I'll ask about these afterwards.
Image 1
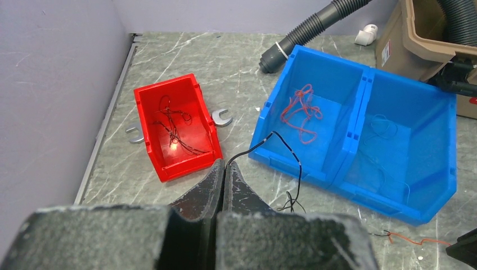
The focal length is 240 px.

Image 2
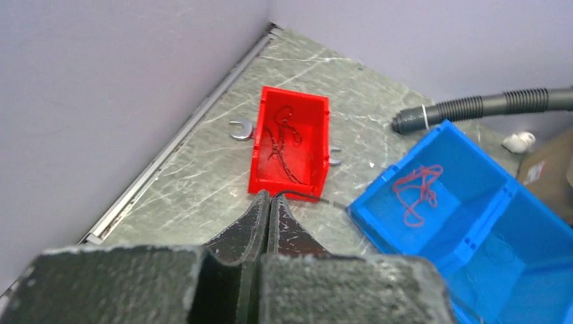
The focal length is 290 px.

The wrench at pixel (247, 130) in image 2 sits 558 mm from the camera.
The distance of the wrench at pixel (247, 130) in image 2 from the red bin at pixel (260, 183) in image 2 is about 137 mm.
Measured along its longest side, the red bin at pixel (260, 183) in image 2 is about 171 mm.
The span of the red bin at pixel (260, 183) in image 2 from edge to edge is 122 mm.
